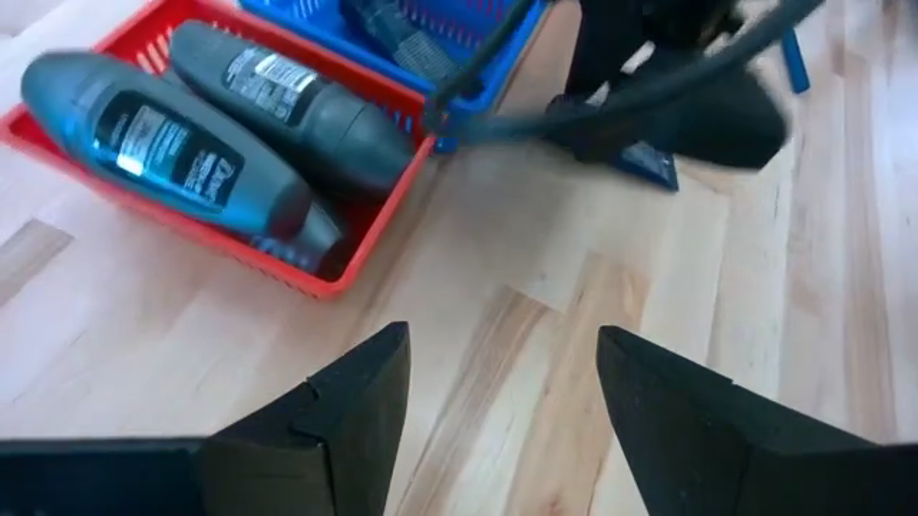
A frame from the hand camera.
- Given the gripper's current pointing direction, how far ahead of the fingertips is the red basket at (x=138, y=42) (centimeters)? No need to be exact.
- 14 cm.
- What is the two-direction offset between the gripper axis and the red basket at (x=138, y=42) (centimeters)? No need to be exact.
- 16 cm left; 8 cm up.
